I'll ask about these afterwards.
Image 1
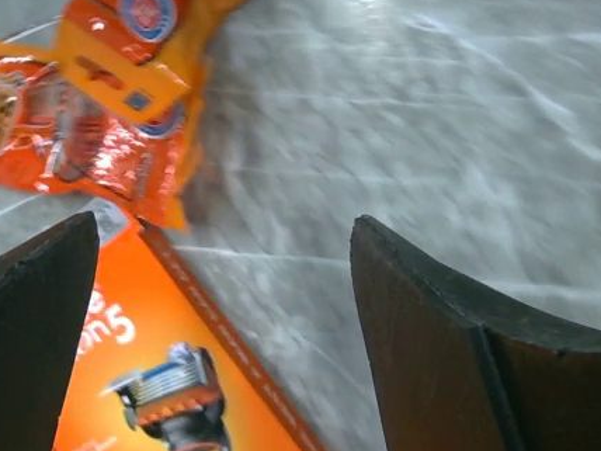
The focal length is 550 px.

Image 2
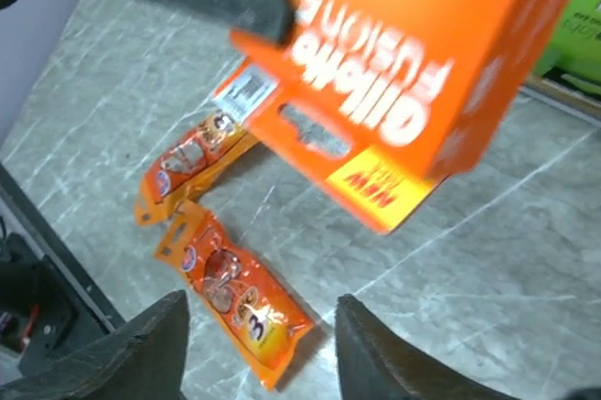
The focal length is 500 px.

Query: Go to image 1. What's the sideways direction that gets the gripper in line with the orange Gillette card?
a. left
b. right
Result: a
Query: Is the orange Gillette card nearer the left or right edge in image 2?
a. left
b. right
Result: b
